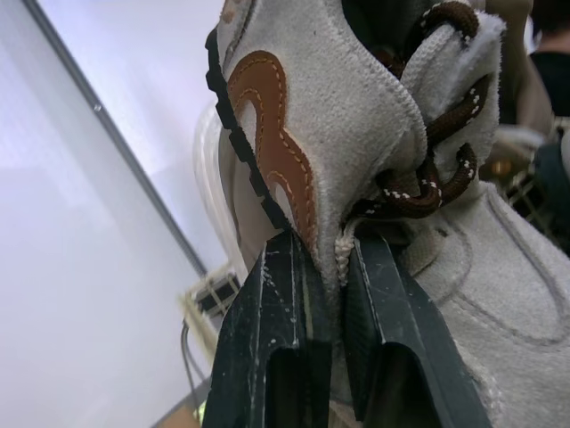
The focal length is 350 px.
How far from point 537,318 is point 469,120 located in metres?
0.049

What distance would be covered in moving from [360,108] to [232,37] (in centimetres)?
5.2

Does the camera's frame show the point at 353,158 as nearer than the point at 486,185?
Yes

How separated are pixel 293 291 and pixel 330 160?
0.028m

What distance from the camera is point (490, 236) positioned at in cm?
9.6

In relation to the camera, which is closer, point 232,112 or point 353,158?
point 353,158

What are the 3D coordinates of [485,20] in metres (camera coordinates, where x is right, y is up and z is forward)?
(0.038, 0.037, 0.067)

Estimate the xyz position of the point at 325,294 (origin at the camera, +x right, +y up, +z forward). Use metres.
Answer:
(0.008, -0.018, 0.076)

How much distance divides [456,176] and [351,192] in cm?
2.8

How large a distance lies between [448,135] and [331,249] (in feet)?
0.116

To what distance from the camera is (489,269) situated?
0.293 feet

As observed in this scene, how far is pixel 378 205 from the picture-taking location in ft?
0.259

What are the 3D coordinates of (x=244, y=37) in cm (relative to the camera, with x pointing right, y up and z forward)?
(-1.2, 4.8, 9.6)

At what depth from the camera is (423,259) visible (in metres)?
0.088

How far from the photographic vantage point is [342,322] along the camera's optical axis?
3.08 inches

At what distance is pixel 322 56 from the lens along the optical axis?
0.077 metres

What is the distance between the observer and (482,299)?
0.083 metres

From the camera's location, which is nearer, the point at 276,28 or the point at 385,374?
the point at 385,374

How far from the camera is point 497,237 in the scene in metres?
0.097

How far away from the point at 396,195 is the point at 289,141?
0.028 meters

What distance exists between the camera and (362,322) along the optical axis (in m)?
0.065
